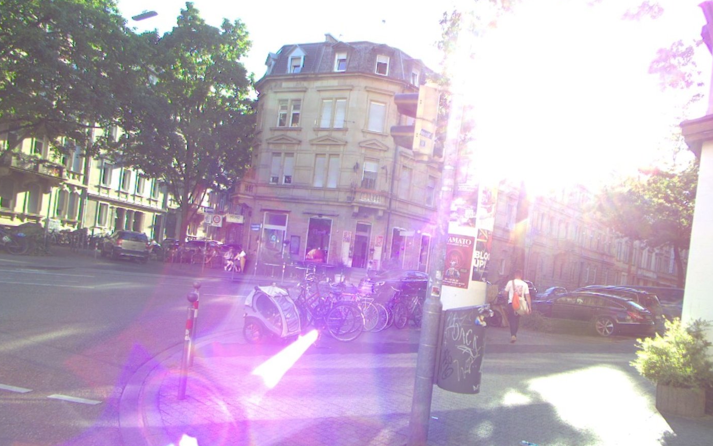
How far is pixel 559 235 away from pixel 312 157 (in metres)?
30.1

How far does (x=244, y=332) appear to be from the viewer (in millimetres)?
9755

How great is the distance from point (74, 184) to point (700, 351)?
1747 inches

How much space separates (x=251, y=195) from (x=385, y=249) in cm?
997

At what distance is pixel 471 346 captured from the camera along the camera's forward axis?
3870 millimetres

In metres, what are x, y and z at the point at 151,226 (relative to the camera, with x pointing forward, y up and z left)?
(52.07, -0.41, 20.64)

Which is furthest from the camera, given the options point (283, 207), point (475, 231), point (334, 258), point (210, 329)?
point (283, 207)

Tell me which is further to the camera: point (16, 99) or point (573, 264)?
point (573, 264)

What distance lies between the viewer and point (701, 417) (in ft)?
17.7

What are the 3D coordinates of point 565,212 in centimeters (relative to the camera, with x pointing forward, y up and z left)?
(5094, 102, -2141)

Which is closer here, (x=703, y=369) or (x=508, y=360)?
(x=703, y=369)

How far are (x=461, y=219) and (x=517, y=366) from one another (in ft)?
14.5

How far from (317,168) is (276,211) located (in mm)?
3858

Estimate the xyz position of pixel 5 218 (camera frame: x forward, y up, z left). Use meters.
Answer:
(35.29, 0.21, 23.55)

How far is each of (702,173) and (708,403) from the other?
267 centimetres

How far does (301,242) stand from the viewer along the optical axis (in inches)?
1281

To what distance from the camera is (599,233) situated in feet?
193

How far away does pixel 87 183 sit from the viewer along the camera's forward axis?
140ft

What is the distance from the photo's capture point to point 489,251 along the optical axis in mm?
12154

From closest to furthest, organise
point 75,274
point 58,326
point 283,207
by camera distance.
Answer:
point 58,326 < point 75,274 < point 283,207

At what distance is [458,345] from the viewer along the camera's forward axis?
3898 millimetres

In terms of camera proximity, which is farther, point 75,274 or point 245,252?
point 245,252

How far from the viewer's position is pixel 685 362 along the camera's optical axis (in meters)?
5.61
